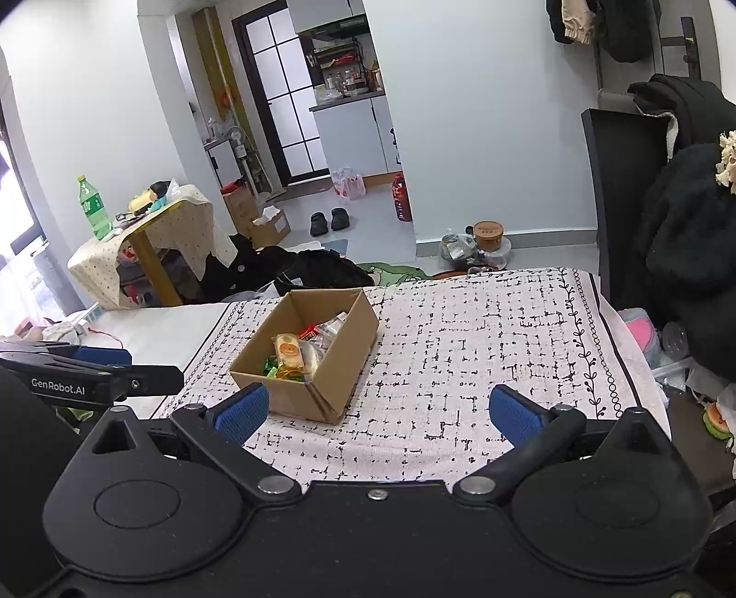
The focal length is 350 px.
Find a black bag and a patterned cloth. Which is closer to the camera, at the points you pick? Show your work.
Black bag: pixel (320, 268), depth ≈ 135.4 cm
Patterned cloth: pixel (540, 333), depth ≈ 44.8 cm
Compare the depths: 44.8 < 135.4
Closer: patterned cloth
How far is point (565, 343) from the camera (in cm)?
41.5
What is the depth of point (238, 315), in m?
0.709
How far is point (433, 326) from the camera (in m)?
0.527
